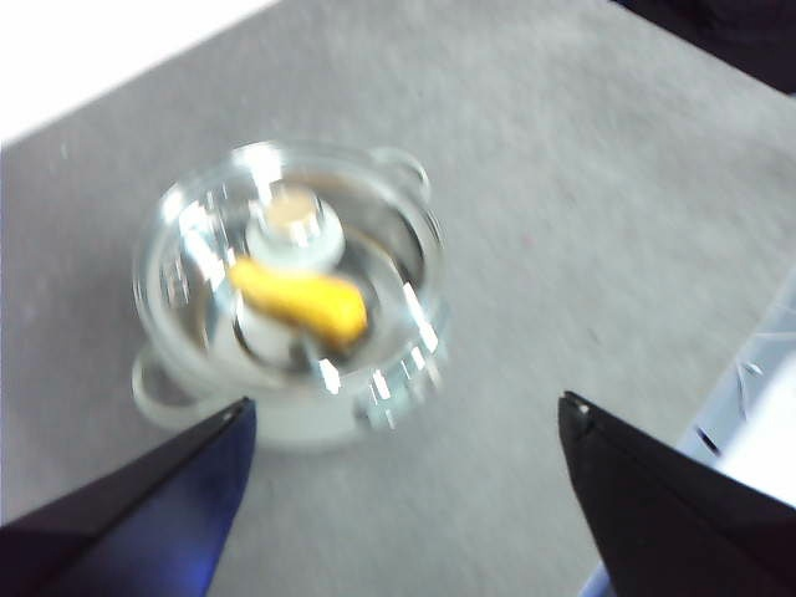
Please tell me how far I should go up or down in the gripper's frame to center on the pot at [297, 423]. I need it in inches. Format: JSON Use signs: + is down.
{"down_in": 6.7}
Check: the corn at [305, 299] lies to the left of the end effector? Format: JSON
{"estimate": true}
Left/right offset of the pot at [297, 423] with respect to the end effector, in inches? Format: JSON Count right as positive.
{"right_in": -3.3}
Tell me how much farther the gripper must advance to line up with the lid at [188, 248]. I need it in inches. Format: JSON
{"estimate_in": 12.9}
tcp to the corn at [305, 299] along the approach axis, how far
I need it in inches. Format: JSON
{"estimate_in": 13.5}
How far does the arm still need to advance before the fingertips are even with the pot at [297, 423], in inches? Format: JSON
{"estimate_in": 10.2}
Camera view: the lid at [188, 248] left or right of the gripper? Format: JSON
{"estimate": "left"}
